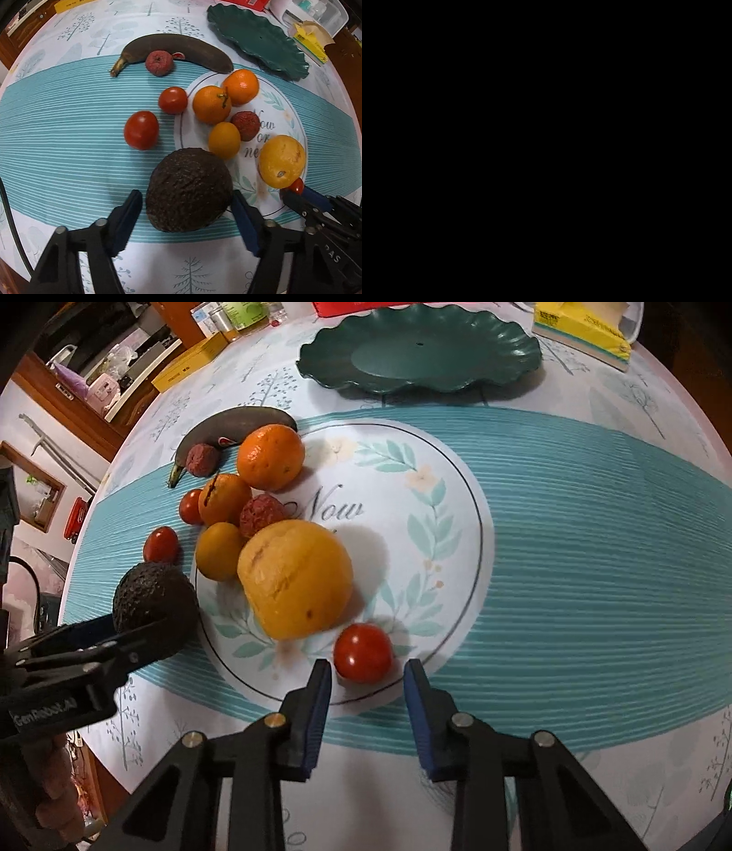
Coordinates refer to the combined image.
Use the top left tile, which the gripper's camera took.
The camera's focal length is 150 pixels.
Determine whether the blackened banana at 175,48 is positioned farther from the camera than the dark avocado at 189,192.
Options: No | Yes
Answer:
Yes
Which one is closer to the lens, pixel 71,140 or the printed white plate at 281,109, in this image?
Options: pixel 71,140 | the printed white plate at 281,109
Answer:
pixel 71,140
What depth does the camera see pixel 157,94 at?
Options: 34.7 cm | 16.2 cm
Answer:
16.2 cm
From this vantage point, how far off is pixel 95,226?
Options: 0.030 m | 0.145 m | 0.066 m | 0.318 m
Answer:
0.066 m
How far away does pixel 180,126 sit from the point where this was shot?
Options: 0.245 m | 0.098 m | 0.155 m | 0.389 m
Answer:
0.155 m
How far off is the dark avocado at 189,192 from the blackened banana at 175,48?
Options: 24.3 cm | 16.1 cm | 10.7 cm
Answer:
16.1 cm
